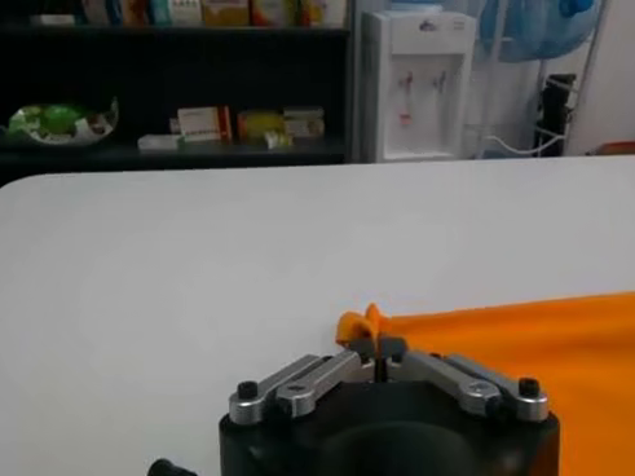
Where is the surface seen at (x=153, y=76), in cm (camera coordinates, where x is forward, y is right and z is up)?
(156.6, -58.1, 57.3)

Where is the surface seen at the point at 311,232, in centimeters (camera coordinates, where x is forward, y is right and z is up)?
(32.9, -0.4, 0.4)

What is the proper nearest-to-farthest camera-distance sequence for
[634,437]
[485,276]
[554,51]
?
[634,437] < [485,276] < [554,51]

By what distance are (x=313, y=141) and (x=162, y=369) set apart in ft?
4.669

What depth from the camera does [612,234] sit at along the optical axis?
309mm

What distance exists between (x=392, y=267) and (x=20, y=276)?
0.245 m

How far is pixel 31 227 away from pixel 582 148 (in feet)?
6.984

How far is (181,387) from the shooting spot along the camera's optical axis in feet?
0.679

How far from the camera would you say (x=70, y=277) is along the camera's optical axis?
0.290 m

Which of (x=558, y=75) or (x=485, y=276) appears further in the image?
(x=558, y=75)

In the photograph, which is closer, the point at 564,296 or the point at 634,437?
the point at 634,437

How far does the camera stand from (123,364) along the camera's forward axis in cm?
22.2

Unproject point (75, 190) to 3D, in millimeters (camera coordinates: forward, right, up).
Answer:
(409, -221, 43)

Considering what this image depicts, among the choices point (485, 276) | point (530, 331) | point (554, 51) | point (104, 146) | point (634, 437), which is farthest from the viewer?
point (104, 146)

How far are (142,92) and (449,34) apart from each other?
108.5 centimetres

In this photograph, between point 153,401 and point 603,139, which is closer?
point 153,401

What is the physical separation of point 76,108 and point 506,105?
1625 mm

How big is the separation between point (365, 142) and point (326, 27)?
39.4 cm

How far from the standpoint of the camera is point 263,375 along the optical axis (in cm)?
21.0

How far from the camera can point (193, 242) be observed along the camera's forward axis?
32.2 cm

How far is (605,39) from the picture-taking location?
1619mm

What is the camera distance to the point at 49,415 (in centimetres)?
19.8

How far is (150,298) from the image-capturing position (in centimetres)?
26.7
